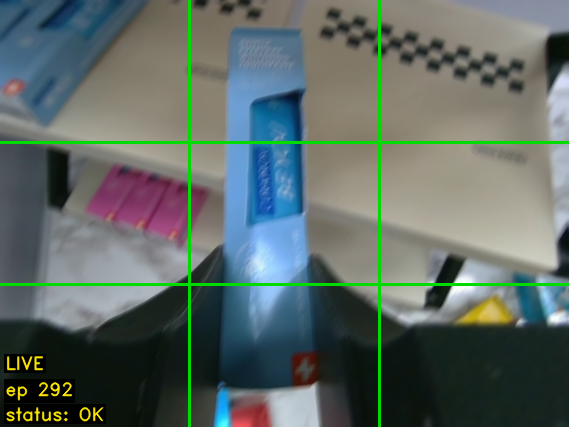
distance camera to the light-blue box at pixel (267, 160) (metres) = 0.147
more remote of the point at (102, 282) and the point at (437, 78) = point at (102, 282)
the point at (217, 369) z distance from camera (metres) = 0.111
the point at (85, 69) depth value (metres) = 0.257
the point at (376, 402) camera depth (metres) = 0.045
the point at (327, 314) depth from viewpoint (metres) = 0.084
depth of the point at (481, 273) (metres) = 0.481
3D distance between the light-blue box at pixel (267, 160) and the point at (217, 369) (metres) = 0.082
